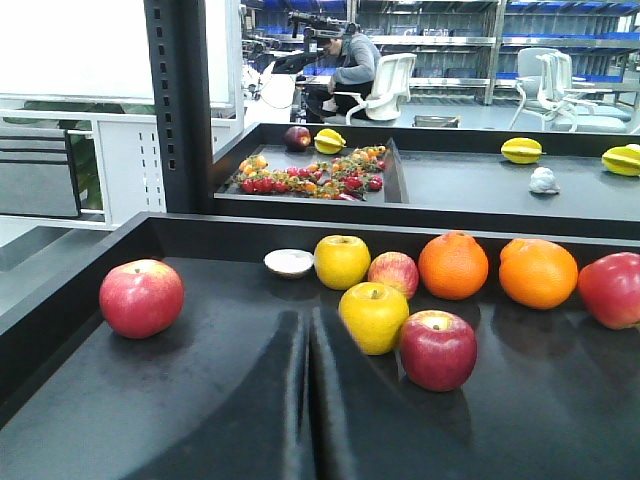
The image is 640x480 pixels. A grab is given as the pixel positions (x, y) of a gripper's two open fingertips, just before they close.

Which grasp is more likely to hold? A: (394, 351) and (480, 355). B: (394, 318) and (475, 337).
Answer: A

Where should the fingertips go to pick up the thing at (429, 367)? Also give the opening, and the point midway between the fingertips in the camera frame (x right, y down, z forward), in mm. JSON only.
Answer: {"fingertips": [[394, 342], [481, 360]], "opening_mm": 90, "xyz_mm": [140, 142, 524]}

